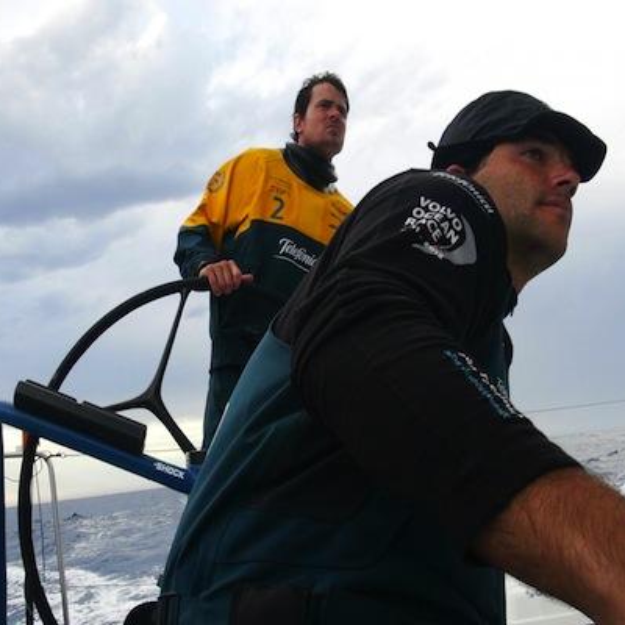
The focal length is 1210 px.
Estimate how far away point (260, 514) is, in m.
1.598
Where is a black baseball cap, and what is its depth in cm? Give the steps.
Pixel: (513, 125)
Endpoints: (430, 141), (603, 141)
Size in the image = 603 - 430 = 173 px
Real size ≈ 28.9 cm
Depth = focal length * real size / size in the image = 1210 * 28.9 / 173 = 202.1 cm
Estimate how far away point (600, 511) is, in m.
1.307
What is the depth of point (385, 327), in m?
1.415
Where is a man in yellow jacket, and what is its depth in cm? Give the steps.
Pixel: (266, 232)
Endpoints: (203, 447), (328, 72)
Size in the image = sqrt((328 - 203)^2 + (447 - 72)^2) = 395 px
Real size ≈ 106.1 cm
Depth = focal length * real size / size in the image = 1210 * 106.1 / 395 = 325.0 cm
